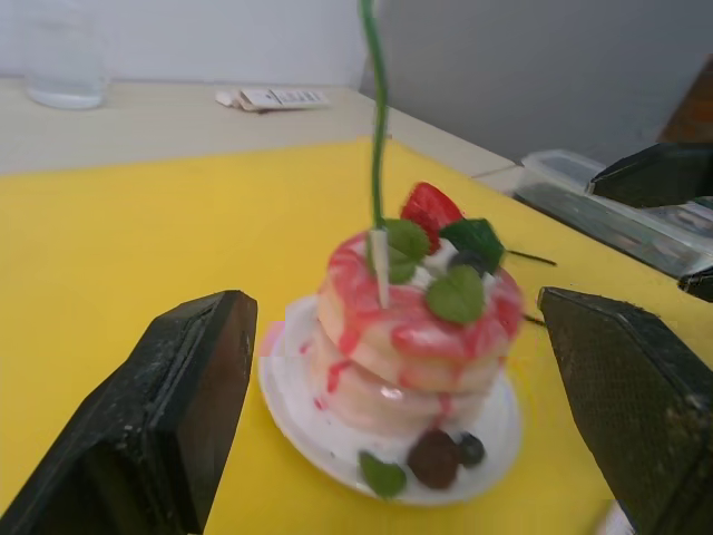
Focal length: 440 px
Input: For this image, determine the depth of the match at [533, 258]. Reply in plain English.
Output: 350 millimeters or so.
Input: For this image, determine the depth of the cake at [417, 323]. Reply in plain English.
Output: 146 millimeters or so.
Input: For this image, determine the depth of the surface at [464, 439]. Reply in plain English.
Output: 167 millimeters or so.
Input: For this image, determine the depth of the surface at [511, 310]. Reply in plain English.
Output: 159 millimeters or so.
Input: For this image, determine the depth of the surface at [179, 311]. Reply in plain English.
Output: 80 millimeters or so.
